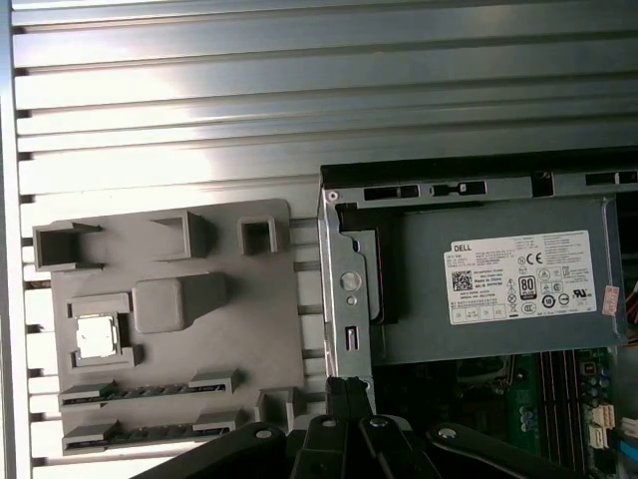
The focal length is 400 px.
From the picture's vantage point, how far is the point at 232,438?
10.1 centimetres

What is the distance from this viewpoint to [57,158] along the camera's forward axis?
36.4 cm

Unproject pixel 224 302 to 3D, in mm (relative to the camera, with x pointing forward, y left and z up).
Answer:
(351, 84, -51)

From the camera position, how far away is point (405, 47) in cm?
36.9

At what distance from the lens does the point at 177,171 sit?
36.4cm

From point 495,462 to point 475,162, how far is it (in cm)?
14.4

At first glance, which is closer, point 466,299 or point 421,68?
point 466,299

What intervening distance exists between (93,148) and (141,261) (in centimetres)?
11.7

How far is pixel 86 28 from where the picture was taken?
366 mm

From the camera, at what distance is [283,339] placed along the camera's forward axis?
0.354 metres

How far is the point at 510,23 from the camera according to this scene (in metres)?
0.371

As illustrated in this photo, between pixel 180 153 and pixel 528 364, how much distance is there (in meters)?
0.365

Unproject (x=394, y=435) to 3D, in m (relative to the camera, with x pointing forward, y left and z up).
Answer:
(0.103, -0.020, -0.050)

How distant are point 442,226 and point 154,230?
0.856 ft

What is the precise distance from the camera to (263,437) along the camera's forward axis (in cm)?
10.3

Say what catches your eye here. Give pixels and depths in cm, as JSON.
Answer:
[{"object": "open computer case", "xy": [344, 289], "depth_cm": 18.8}, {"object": "raised block", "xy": [174, 302], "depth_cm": 21.4}, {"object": "grey fixture plate", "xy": [270, 319], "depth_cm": 35.4}, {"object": "cpu", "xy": [96, 336], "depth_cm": 33.9}]

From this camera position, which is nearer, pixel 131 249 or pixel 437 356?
pixel 437 356

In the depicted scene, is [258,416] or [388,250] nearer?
[388,250]
